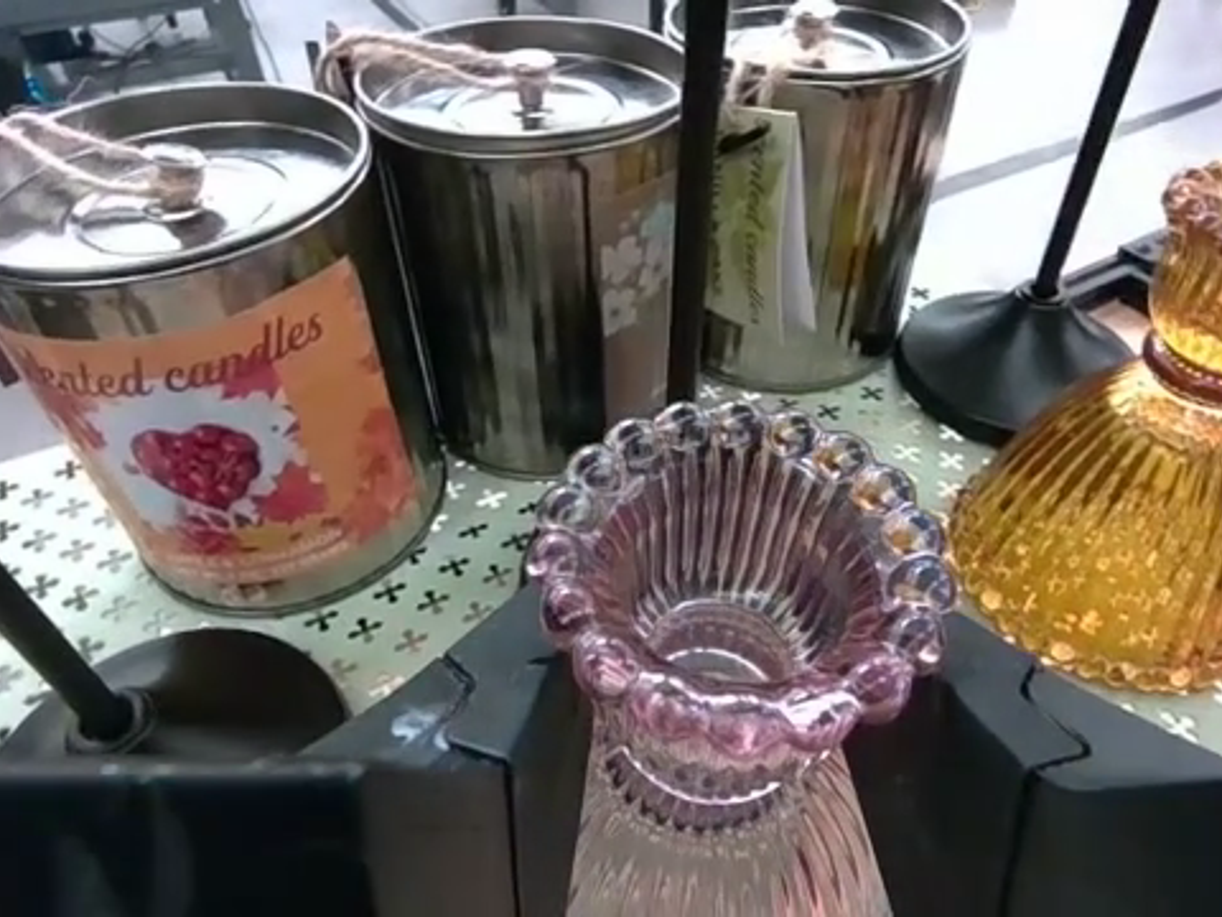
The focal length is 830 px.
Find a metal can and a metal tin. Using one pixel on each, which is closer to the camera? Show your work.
Metal can: pixel (202, 329), depth ≈ 13.9 cm
Metal tin: pixel (869, 103), depth ≈ 19.2 cm
Compare the depths: 13.9 < 19.2
Closer: metal can
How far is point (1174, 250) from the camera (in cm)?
14.9
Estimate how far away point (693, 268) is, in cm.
13.6
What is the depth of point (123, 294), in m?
0.130
